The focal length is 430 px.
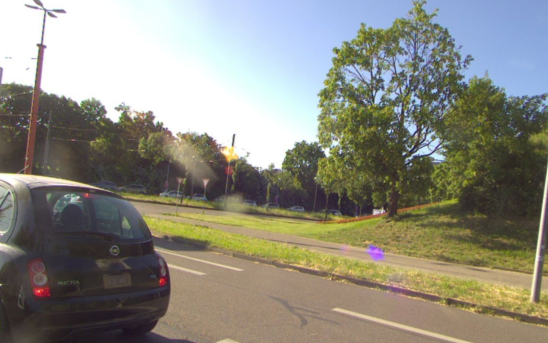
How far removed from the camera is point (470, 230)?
19302 mm

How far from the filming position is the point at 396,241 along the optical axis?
19.9 meters

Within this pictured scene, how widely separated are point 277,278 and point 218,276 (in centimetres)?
148

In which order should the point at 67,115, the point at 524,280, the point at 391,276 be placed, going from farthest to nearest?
the point at 67,115 → the point at 524,280 → the point at 391,276

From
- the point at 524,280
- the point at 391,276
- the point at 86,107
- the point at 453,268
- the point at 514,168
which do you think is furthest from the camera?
the point at 86,107

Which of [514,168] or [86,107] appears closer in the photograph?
[514,168]

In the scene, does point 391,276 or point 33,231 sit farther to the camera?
point 391,276

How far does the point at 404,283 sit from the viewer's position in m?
10.0

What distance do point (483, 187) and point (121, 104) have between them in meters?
67.8

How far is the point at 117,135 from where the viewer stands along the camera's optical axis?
74.2 meters

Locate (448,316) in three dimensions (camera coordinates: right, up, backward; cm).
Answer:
(326, -259, -771)

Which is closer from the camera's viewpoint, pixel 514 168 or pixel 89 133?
pixel 514 168

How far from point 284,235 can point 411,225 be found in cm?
674

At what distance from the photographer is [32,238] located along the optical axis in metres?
3.52

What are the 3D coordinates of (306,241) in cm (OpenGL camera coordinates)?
(163, -332, -2086)

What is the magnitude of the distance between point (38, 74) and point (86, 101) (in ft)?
161

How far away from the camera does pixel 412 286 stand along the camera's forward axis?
9794 mm

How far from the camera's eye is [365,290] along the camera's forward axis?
9.48 metres

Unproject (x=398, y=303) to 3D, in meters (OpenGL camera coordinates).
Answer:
(2.52, -2.56, -8.37)

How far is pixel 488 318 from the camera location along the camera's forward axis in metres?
7.99

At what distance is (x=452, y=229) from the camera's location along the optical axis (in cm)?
1993

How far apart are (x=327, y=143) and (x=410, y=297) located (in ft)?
52.6

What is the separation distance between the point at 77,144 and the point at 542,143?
2414 inches
